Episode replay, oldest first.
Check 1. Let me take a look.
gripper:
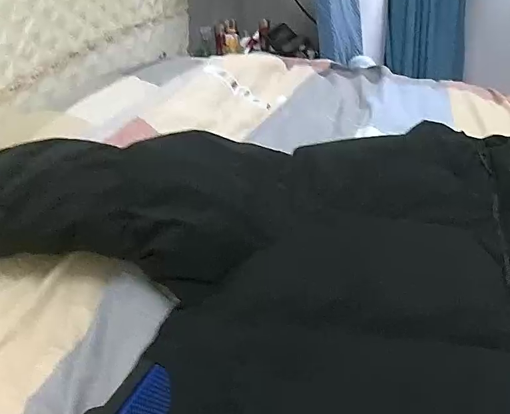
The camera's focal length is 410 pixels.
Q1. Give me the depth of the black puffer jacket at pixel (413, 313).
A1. The black puffer jacket at pixel (413, 313) appears at a camera distance of 10.7 in.

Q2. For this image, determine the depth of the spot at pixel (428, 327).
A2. Relative to the camera, the spot at pixel (428, 327) sits at a depth of 10.2 in.

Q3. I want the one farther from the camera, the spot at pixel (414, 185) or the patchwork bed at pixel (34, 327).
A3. Of the spot at pixel (414, 185) and the patchwork bed at pixel (34, 327), the one with the larger depth is the spot at pixel (414, 185).

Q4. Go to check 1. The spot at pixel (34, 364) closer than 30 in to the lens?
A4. yep

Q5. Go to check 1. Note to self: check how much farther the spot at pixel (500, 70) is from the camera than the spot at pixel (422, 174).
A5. Behind the spot at pixel (422, 174), at a greater camera distance, sits the spot at pixel (500, 70), by 55.6 in.

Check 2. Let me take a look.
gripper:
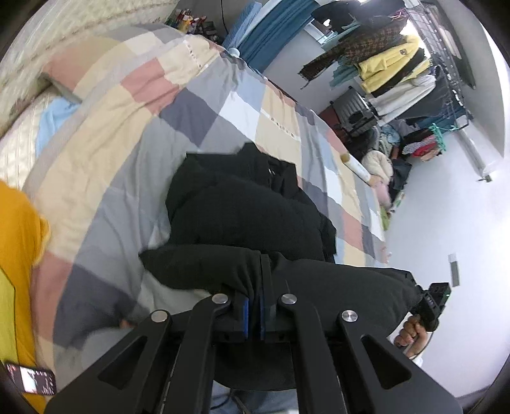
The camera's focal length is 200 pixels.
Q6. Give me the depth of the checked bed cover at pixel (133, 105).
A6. The image puts the checked bed cover at pixel (133, 105) at a depth of 15.1 in.

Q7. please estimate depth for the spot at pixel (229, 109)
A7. Measured from the camera, the spot at pixel (229, 109) is 24.7 in away.

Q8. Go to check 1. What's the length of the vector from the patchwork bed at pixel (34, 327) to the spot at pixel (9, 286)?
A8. Between the patchwork bed at pixel (34, 327) and the spot at pixel (9, 286), the distance is 2.7 in.

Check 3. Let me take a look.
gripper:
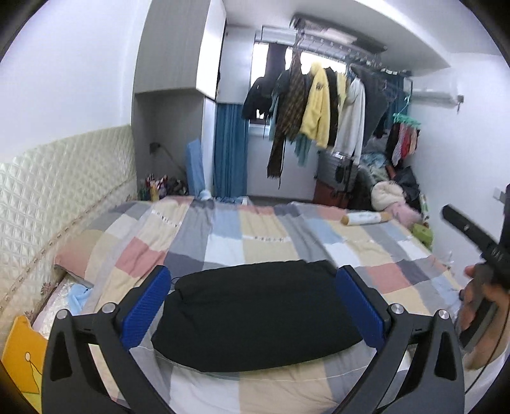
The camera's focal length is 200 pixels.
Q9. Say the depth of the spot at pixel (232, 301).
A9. The image puts the spot at pixel (232, 301) at a depth of 14.2 in.

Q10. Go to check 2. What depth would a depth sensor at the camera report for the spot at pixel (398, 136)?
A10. The camera is separated from the spot at pixel (398, 136) by 67.5 in.

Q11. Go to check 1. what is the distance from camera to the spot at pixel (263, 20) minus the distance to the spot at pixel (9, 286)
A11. Seen from the camera, the spot at pixel (263, 20) lies further off than the spot at pixel (9, 286) by about 36.6 in.

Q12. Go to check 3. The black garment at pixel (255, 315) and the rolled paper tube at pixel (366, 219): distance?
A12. Measured point to point, the black garment at pixel (255, 315) and the rolled paper tube at pixel (366, 219) are 39.9 in apart.

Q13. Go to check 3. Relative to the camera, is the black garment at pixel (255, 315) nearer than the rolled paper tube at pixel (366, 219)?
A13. yep

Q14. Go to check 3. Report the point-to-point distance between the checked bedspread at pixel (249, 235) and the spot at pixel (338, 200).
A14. Taking depth into account, the checked bedspread at pixel (249, 235) and the spot at pixel (338, 200) are 62.2 in apart.

